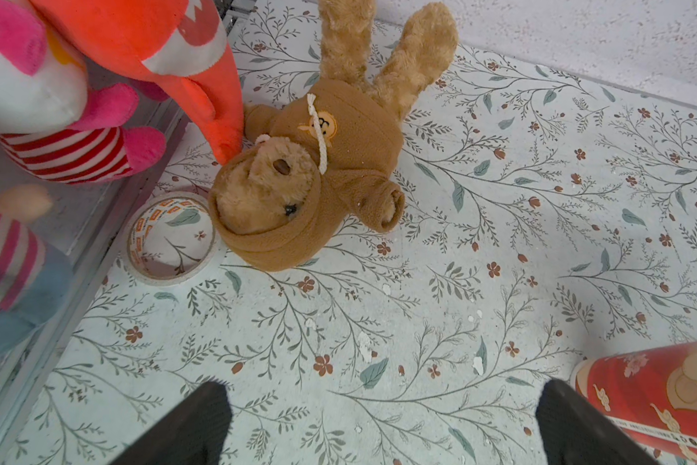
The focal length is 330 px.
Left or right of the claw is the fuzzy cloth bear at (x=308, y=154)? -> Confirmed: left.
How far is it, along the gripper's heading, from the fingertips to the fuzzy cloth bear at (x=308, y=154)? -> About 0.219 meters along the axis.
